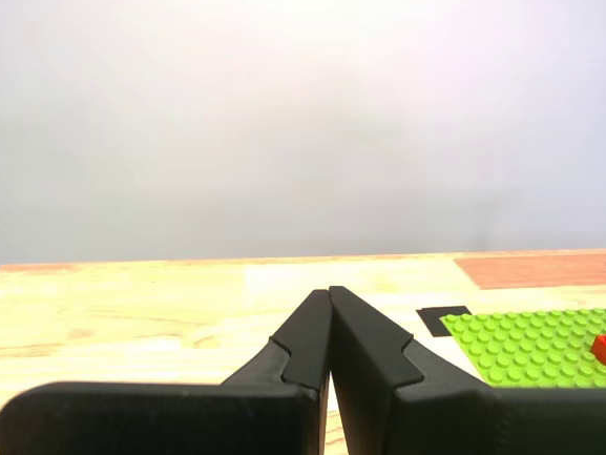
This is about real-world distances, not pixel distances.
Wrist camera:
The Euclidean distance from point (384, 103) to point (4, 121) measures 846 millimetres.
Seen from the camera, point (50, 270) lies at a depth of 473 millimetres.
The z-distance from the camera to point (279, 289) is 451 millimetres.
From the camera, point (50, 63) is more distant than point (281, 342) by 768 millimetres.
